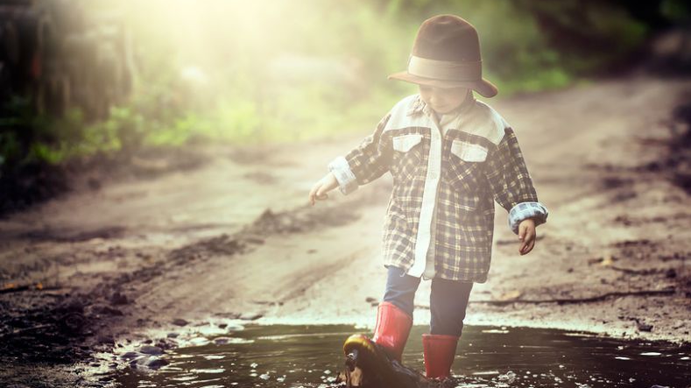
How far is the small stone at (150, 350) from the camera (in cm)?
434.0
